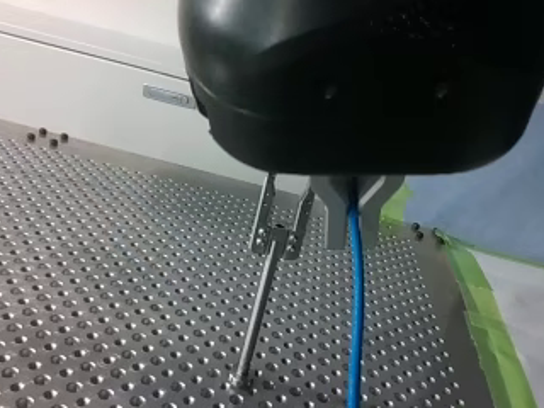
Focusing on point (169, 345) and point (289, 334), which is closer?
point (169, 345)

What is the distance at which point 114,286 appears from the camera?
442mm

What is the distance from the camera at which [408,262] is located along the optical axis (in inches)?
23.90

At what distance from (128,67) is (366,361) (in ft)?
3.053

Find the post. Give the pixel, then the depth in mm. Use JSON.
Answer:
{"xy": [255, 323], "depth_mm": 342}

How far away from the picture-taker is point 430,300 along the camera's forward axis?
20.95 inches

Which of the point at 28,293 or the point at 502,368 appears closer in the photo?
the point at 28,293

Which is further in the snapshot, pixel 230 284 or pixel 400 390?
pixel 230 284

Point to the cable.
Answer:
[356,306]

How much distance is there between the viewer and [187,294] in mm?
448

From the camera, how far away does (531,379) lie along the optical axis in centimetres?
44.1

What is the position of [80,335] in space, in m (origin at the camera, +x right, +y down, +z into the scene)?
(-0.135, 0.093, 0.374)

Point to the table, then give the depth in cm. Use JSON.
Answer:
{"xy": [72, 281], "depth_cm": 43.6}

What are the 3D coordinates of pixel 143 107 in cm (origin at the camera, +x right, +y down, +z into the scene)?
(-28.1, -21.1, 117.3)

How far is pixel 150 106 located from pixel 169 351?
0.876m

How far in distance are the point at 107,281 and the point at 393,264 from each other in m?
0.318

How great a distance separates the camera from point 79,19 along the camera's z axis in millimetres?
1348

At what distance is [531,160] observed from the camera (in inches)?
38.28

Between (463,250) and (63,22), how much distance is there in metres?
1.096

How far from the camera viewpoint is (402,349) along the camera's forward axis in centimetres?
44.0
